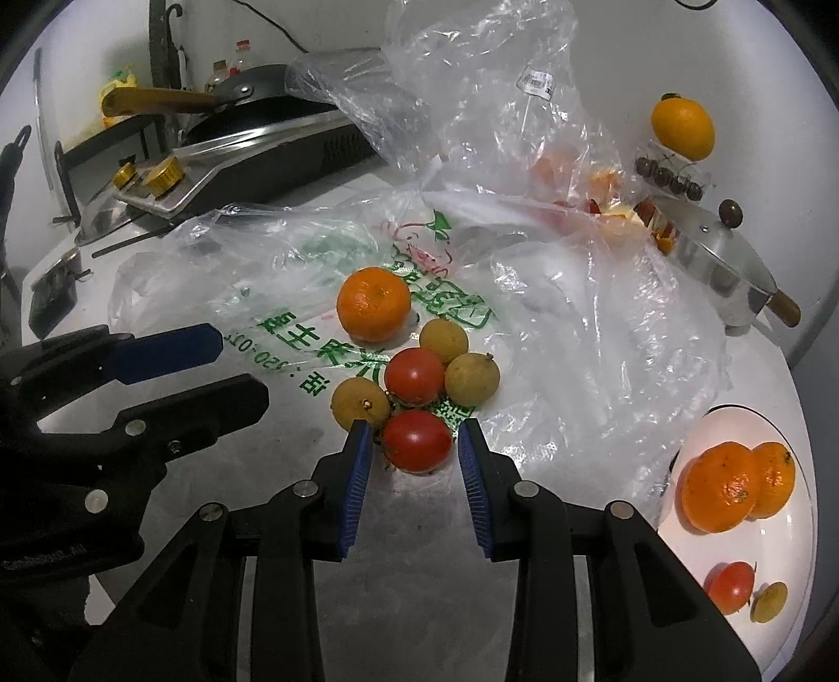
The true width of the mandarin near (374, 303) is 4 centimeters.
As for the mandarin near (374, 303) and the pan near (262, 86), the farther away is the pan.
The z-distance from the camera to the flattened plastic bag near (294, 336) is 18 centimeters.
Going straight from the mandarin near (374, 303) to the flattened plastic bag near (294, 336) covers 6 centimeters.
